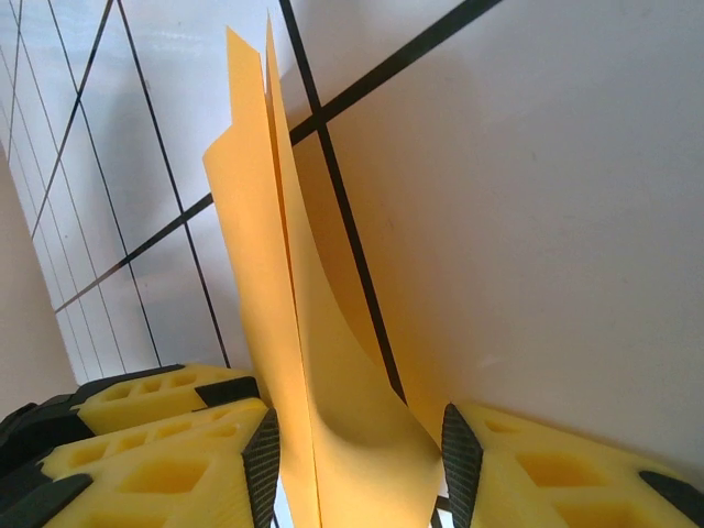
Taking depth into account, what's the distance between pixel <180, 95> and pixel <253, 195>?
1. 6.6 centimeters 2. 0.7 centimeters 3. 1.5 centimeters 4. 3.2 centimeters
1. 6.6 centimeters
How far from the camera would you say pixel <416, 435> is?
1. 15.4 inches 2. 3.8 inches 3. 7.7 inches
2. 3.8 inches
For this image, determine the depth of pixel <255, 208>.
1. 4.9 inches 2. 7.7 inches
1. 4.9 inches
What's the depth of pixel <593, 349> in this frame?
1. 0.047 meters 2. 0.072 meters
2. 0.072 meters
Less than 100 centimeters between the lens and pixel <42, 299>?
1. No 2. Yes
2. Yes
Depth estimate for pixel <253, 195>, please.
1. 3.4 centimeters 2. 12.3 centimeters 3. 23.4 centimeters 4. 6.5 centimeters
2. 12.3 centimeters
